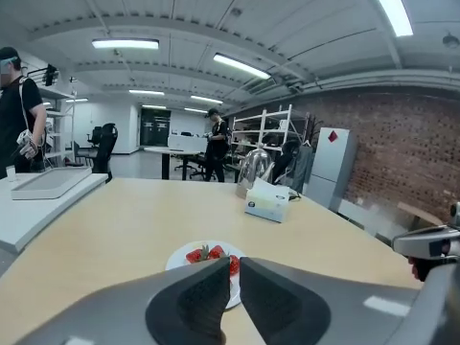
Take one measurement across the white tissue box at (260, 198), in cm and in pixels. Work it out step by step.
Physical span ≈ 13.1 cm
Edges: (246, 194), (287, 206)
Apparent span = √((287 − 246)² + (206 − 194)²) = 43 px
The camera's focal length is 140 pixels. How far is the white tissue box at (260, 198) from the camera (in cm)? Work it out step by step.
Distance = focal length × physical span ÷ apparent span = 140 × 13.1 ÷ 43 = 42.7 cm
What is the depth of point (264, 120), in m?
3.563
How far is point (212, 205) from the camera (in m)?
0.495
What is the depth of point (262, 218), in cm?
45.4
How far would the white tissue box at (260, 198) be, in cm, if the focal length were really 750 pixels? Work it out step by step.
Distance = focal length × physical span ÷ apparent span = 750 × 13.1 ÷ 43 = 228.5 cm
